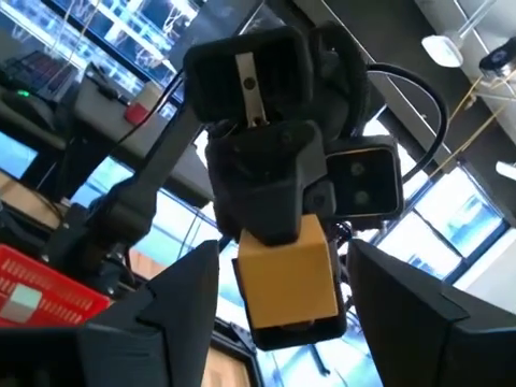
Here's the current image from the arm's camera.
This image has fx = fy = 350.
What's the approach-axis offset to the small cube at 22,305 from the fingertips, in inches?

9.5 in along the approach axis.

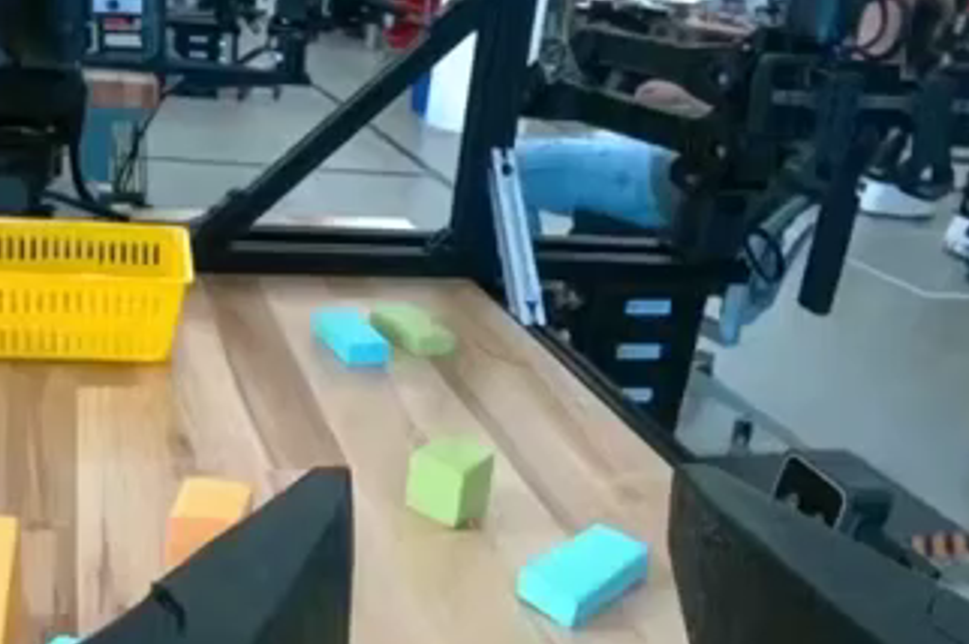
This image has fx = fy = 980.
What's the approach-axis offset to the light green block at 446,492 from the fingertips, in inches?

12.2 in along the approach axis.

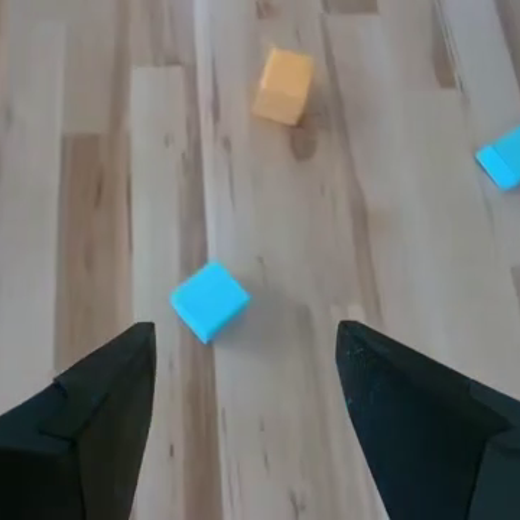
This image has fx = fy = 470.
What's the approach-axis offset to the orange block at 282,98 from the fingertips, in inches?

7.9 in along the approach axis.

